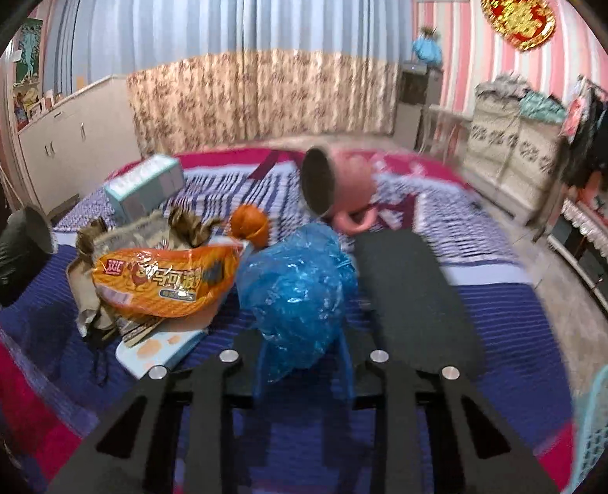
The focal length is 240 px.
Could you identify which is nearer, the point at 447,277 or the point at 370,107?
the point at 447,277

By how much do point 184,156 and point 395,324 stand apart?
1.455ft

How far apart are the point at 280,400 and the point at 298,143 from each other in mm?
2353

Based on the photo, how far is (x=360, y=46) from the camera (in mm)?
1804

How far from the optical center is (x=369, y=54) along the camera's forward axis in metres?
1.870

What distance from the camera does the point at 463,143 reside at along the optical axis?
71.21 inches

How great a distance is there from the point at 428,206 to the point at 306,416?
281 mm

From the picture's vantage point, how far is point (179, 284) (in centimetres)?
14.4

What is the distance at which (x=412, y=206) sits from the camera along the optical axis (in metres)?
0.286

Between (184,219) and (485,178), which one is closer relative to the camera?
(184,219)

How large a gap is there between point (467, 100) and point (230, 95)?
2.323 metres

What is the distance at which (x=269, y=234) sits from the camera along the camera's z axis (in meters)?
0.230

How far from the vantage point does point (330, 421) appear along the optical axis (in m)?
0.115

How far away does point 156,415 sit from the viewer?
0.043m

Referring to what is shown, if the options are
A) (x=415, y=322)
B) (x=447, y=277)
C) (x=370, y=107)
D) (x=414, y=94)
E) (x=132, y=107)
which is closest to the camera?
(x=415, y=322)

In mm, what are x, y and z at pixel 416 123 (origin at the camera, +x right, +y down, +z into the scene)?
(1193, -1311, 2098)

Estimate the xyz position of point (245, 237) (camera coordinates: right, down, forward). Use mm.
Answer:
(-54, -9, 220)

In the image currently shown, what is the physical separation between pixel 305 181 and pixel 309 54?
2.328m

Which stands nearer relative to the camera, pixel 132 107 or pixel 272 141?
pixel 132 107

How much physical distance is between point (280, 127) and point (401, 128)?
1.352 meters

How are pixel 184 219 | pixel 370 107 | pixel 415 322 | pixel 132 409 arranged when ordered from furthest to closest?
pixel 370 107 → pixel 184 219 → pixel 415 322 → pixel 132 409

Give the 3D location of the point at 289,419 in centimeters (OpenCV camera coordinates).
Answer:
(-0.8, 10.2, 11.6)

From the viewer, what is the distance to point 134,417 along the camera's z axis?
0.042 meters
